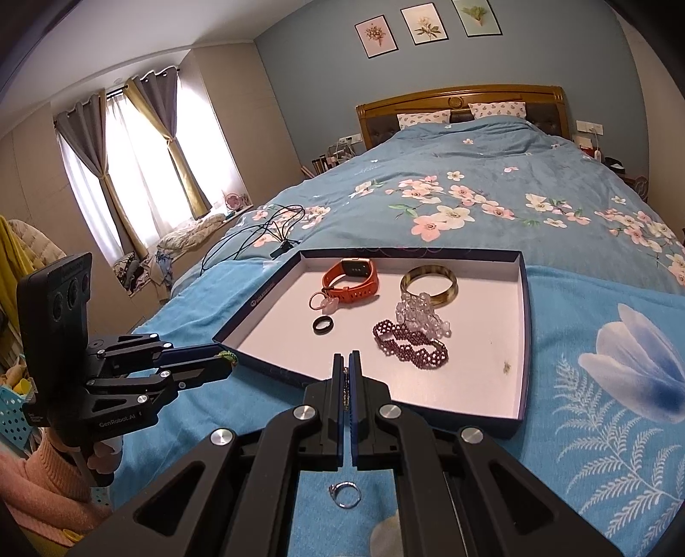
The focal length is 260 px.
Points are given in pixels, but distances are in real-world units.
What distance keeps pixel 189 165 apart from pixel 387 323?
105.47 inches

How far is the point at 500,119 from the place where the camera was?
51.04 inches

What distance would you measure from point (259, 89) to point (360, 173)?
2.208m

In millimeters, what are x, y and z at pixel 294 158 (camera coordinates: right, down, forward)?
(-552, -1392, 2788)

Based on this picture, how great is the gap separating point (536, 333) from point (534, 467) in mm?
116

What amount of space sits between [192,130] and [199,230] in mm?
1101

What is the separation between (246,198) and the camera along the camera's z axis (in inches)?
96.03

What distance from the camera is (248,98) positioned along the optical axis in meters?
2.166

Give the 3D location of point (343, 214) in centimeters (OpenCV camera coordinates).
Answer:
(0.2, -16.4, 66.9)

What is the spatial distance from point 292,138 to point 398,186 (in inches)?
98.50

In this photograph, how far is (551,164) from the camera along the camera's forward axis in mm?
773

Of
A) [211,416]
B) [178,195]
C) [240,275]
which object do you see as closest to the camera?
[211,416]

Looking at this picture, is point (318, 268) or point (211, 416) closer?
point (211, 416)

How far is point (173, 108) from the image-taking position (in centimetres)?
177.4

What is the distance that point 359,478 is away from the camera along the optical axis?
13.7cm

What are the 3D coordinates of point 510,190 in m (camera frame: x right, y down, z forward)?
(0.512, -0.280, 0.661)

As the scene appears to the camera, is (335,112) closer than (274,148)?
Yes

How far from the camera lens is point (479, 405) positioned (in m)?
0.152

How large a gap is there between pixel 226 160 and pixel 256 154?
320 millimetres

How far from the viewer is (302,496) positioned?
133mm

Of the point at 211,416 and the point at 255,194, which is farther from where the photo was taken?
the point at 255,194

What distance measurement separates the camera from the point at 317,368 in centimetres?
23.0

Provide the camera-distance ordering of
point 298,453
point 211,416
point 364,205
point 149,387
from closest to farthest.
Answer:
point 298,453 → point 149,387 → point 211,416 → point 364,205
